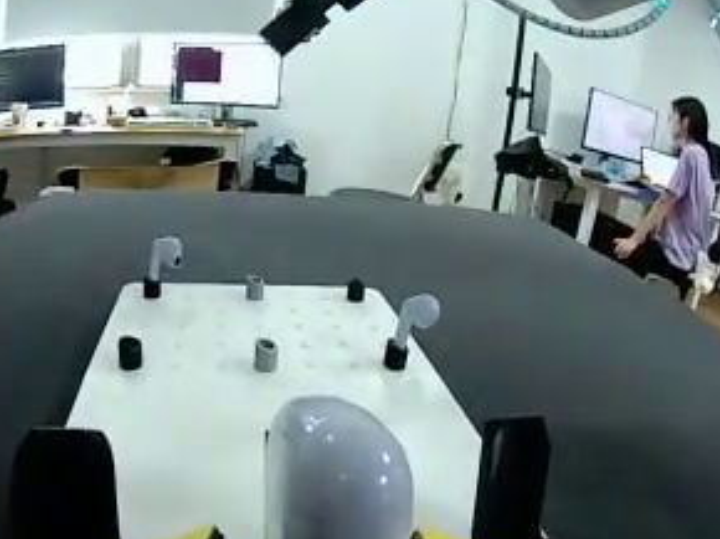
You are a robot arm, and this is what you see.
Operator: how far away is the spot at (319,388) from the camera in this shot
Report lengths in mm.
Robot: About 217 millimeters.
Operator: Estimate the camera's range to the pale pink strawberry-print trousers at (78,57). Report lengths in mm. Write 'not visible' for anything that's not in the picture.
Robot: not visible
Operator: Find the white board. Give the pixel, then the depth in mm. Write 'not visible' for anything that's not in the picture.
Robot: (217,435), 176 millimeters
